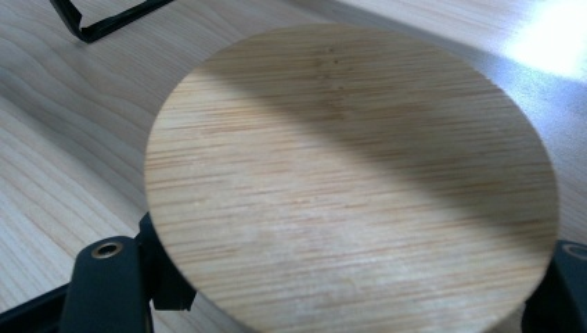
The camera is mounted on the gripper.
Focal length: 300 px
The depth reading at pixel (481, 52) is 20.6 centimetres.
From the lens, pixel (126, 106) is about 17.7 centimetres away.
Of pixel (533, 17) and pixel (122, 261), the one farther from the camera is pixel (533, 17).
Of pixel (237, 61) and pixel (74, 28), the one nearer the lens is pixel (237, 61).
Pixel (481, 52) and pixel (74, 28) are 28.0 centimetres apart.
